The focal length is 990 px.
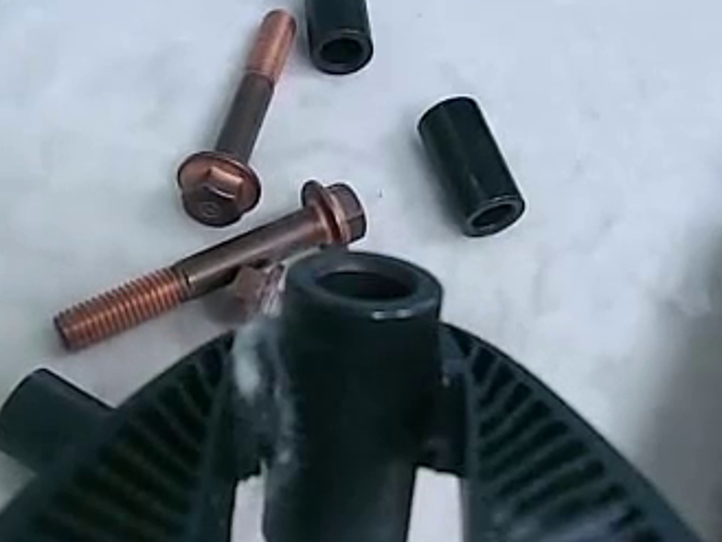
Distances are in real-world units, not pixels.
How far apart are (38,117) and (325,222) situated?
8.3cm

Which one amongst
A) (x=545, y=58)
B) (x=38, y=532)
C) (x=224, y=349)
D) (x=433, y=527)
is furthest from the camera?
(x=545, y=58)

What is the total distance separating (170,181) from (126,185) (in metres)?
0.01

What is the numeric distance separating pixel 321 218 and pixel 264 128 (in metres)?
0.04

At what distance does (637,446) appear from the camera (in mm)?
240

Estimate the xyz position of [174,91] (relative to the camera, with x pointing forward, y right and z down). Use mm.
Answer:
(275, -52, -50)

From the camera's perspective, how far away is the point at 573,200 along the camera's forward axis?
0.28 meters

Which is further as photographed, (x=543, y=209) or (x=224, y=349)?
(x=543, y=209)

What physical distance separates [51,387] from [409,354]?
110 millimetres

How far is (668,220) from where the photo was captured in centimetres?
28.0

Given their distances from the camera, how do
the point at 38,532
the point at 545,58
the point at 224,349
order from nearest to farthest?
the point at 38,532 < the point at 224,349 < the point at 545,58

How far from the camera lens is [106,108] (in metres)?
0.27

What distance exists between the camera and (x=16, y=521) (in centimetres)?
9.6

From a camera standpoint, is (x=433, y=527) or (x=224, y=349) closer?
(x=224, y=349)

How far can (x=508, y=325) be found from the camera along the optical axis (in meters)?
0.25

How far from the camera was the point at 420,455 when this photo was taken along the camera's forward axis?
0.13 meters

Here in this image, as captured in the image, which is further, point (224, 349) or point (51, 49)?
point (51, 49)

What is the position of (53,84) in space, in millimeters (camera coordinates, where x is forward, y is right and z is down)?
(268, -83, -51)

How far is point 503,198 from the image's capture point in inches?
10.05

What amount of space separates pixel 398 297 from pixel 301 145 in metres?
0.15

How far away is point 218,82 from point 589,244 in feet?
0.37

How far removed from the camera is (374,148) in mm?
276

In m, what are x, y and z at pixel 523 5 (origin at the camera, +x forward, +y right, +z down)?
(0.319, 0.053, -0.087)
